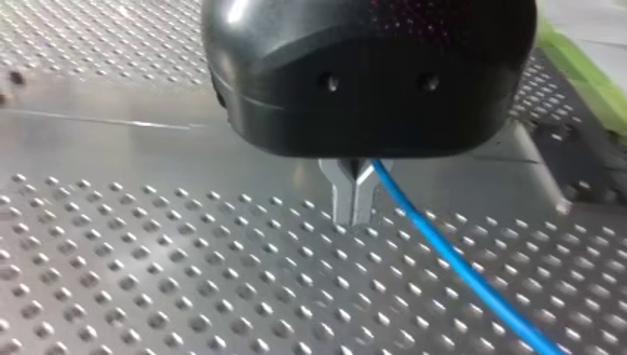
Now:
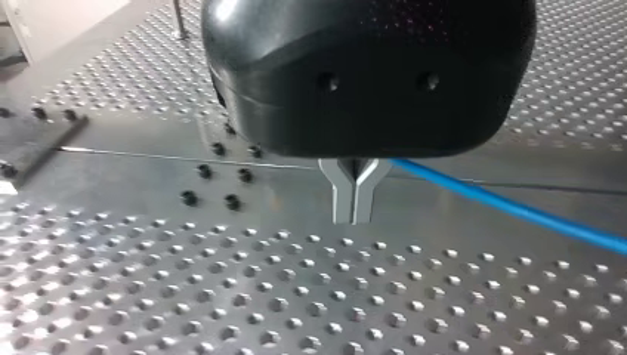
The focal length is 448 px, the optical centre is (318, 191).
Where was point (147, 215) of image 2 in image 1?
out of view
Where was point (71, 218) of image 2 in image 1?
out of view
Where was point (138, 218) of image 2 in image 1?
out of view
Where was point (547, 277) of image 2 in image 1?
[229, 208]
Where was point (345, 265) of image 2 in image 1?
[42, 201]
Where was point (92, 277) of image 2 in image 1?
out of view
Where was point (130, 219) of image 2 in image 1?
out of view
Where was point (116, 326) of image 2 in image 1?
out of view
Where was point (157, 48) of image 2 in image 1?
out of view
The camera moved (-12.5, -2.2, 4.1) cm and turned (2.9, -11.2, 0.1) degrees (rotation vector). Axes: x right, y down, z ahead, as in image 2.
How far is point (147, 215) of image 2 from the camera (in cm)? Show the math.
Same point in image 1: out of view, so can't triangulate
Depth by eye ≈ 29.3 cm
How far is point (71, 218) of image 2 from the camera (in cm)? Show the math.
Same point in image 1: out of view, so can't triangulate
Depth by eye ≈ 29.3 cm
